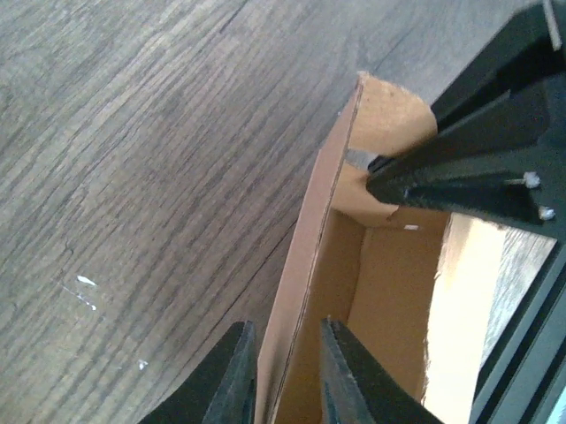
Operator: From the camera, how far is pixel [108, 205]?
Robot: 0.222 meters or so.
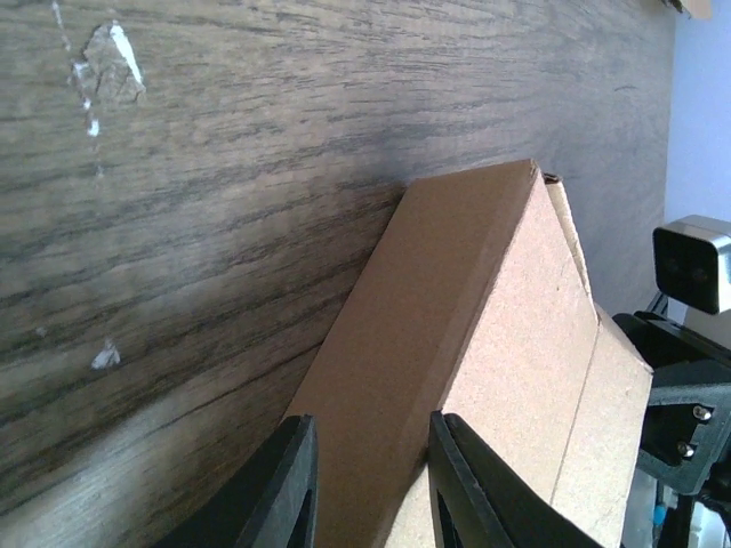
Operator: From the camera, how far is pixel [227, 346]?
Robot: 0.117 meters or so.
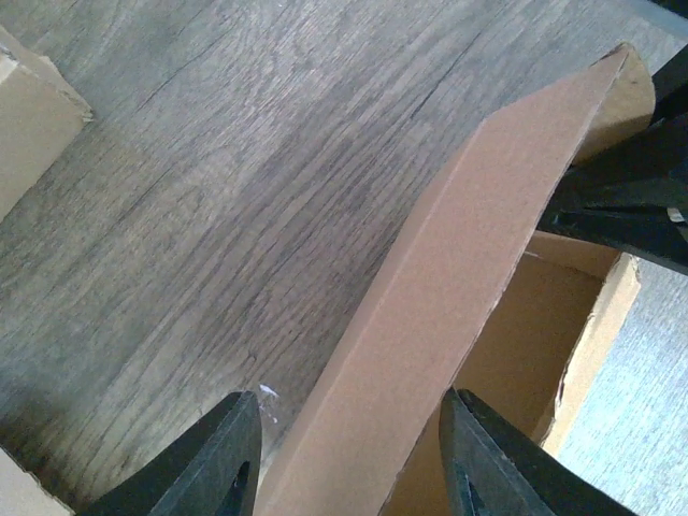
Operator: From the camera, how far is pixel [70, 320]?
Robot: 0.259 meters or so.
